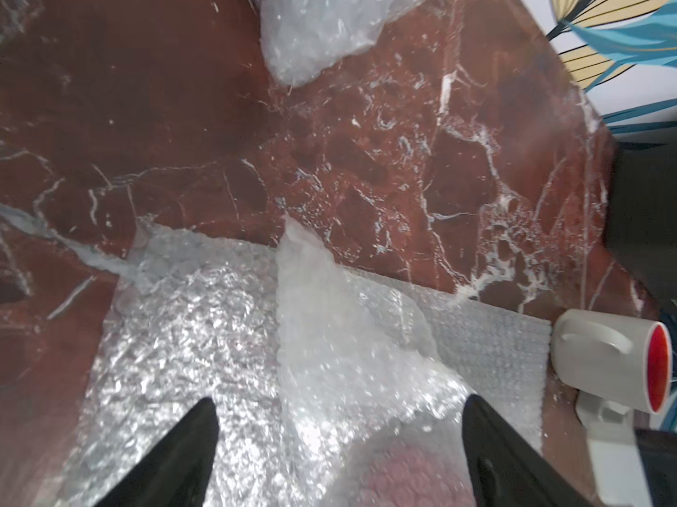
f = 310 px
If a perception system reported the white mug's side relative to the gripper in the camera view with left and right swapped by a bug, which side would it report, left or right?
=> left
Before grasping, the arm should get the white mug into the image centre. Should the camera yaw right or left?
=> right
